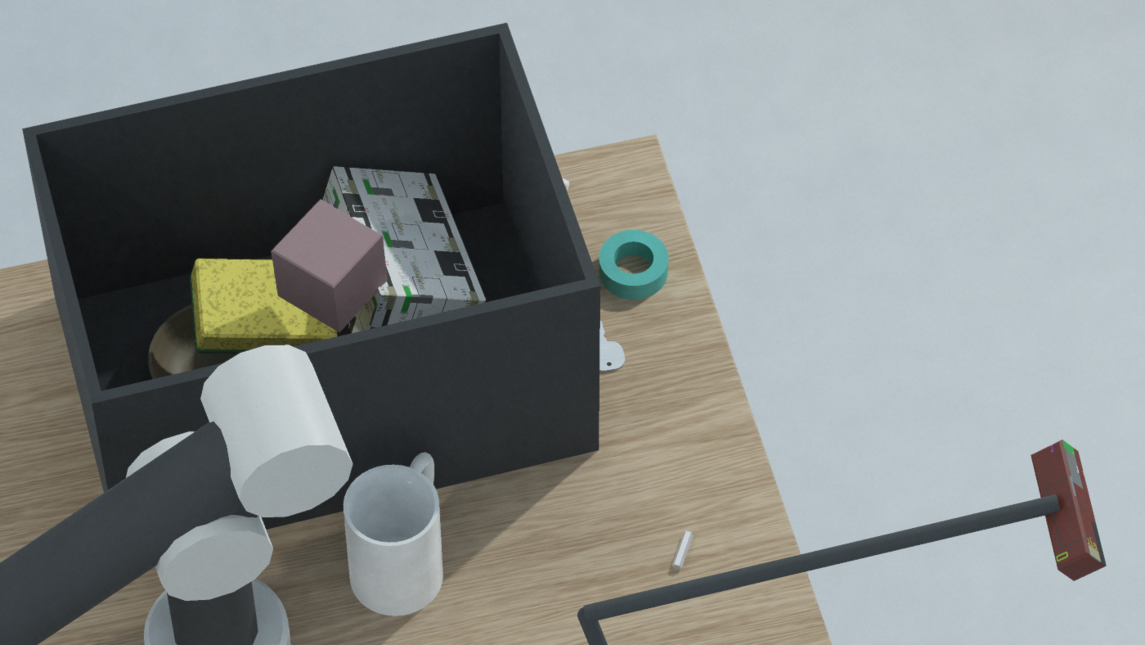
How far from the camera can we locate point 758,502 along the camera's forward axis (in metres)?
2.914

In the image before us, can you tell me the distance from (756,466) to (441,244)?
30.0 centimetres

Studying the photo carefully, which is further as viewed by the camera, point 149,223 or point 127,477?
point 149,223

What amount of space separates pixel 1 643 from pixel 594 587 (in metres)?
0.474

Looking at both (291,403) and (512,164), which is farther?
(512,164)

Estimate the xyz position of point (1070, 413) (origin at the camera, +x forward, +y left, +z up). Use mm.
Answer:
(3882, -514, -94)

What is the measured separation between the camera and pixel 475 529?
2.900 meters

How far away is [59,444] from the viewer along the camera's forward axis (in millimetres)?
2945

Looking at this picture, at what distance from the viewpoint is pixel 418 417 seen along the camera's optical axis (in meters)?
2.834

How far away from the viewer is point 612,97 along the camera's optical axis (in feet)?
13.520

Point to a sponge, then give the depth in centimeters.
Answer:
(245, 308), 289.1 centimeters

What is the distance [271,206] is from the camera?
2995 millimetres

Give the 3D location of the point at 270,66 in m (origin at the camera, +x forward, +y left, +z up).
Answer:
(4.146, 0.333, 0.281)

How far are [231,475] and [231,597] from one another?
149mm

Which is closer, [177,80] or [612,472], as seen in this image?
[612,472]

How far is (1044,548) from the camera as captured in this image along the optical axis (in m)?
3.788

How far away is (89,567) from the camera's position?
2.630m

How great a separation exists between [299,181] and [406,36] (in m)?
1.210
